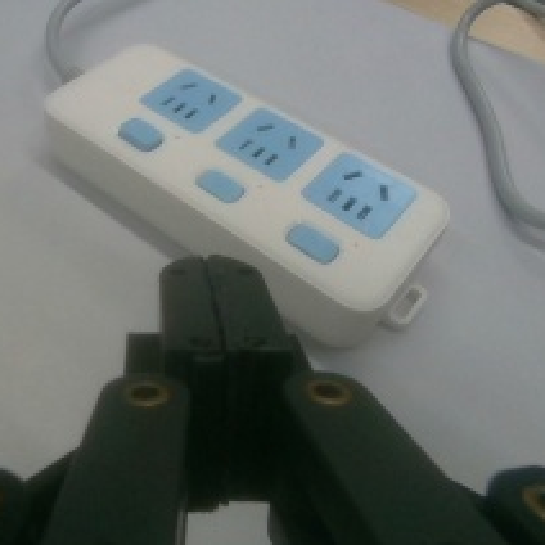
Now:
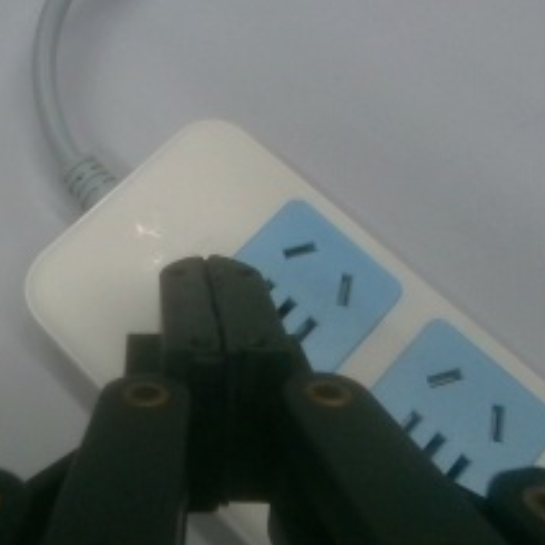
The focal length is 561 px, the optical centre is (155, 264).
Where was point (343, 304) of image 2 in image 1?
[210, 104]
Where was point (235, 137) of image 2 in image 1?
[154, 49]
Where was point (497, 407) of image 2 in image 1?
[292, 137]
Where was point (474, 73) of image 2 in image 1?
[294, 50]
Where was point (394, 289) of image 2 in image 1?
[238, 98]
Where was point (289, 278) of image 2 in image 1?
[183, 96]
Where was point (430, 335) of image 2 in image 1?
[257, 113]
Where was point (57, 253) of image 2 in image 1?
[60, 90]
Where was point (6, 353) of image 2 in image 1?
[27, 169]
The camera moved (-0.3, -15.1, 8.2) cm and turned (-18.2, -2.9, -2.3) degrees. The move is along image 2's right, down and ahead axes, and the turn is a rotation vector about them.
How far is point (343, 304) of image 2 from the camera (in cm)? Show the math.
In image 1: (210, 104)
Lens distortion: small
Without the rotation = (210, 104) rotated by (18.2, 2.9, 2.3) degrees = (262, -115)
Shift in y = -115 − 304 = -419 px
Pixels from centre = -115 − 264 = -379 px
Depth = (focal length × move down − pixels from centre × move ahead) ÷ shift = (561 × (-15.1) − (-379) × 8.2) ÷ (-419) = (-8471.1 − (-3107.8)) ÷ (-419) = -5363.3 ÷ (-419) = 12.8 cm
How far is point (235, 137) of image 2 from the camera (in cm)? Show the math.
In image 1: (154, 49)
Lens distortion: small
Without the rotation = (154, 49) rotated by (18.2, 2.9, 2.3) degrees = (200, -193)
Shift in y = -193 − 137 = -330 px
Pixels from centre = -193 − 264 = -457 px
Depth = (focal length × move down − pixels from centre × move ahead) ÷ shift = (561 × (-15.1) − (-457) × 8.2) ÷ (-330) = (-8471.1 − (-3747.4)) ÷ (-330) = -4723.7 ÷ (-330) = 14.3 cm
